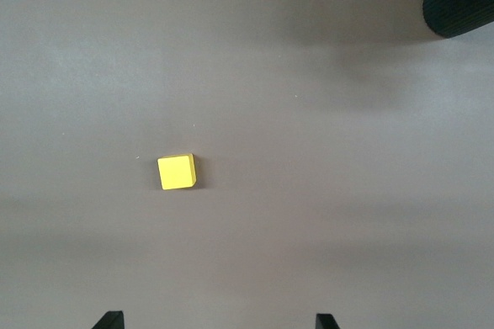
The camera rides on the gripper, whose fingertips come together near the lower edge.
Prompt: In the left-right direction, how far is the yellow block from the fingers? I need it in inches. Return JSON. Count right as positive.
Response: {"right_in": -3.6}

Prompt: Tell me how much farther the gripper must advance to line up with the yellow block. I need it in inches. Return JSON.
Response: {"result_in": 14.4}

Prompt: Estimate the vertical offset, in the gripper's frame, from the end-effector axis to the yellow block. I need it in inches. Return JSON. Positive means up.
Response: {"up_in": 2.8}

